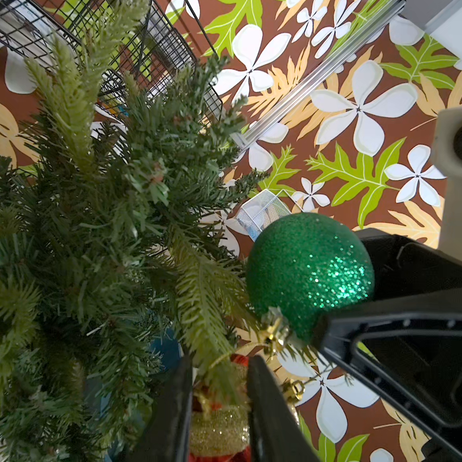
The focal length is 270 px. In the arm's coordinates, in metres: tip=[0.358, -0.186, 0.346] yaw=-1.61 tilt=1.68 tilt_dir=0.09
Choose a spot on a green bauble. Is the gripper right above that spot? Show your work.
Green bauble: pixel (310, 268)
Spot straight below the gripper: (220, 371)
Gap right in the picture ≈ 0.002 m
Gap up in the picture ≈ 0.020 m
Picture right, in the arm's axes = (cos(yaw), sin(yaw)) = (cos(-1.61), sin(-1.61)) = (-0.039, -0.999)
Picture up, in the arm's axes = (-sin(yaw), cos(yaw)) = (0.999, -0.039)
Move = gap right · picture right + gap up · picture up = 0.002 · (-0.039, -0.999) + 0.020 · (0.999, -0.039) = (0.020, -0.003) m
Goal = tip + move = (0.358, -0.186) + (0.020, -0.003) = (0.378, -0.189) m
Distance to move = √(0.020² + (-0.003)²) = 0.02022 m
Lined up (within 0.02 m)? 0.02022 ≥ 0.02, so no
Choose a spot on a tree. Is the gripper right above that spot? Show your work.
Tree: pixel (71, 256)
Spot straight below the gripper: (220, 371)
Gap right in the picture ≈ -0.064 m
Gap up in the picture ≈ 0.057 m
Picture right, in the arm's axes = (cos(yaw), sin(yaw)) = (cos(-1.61), sin(-1.61)) = (-0.039, -0.999)
Picture up, in the arm's axes = (-sin(yaw), cos(yaw)) = (0.999, -0.039)
Move = gap right · picture right + gap up · picture up = -0.064 · (-0.039, -0.999) + 0.057 · (0.999, -0.039) = (0.059, 0.062) m
Goal = tip + move = (0.358, -0.186) + (0.059, 0.062) = (0.417, -0.124) m
Distance to move = √(0.059² + 0.062²) = 0.086 m
Lined up (within 0.02 m)? 0.086 ≥ 0.02, so no
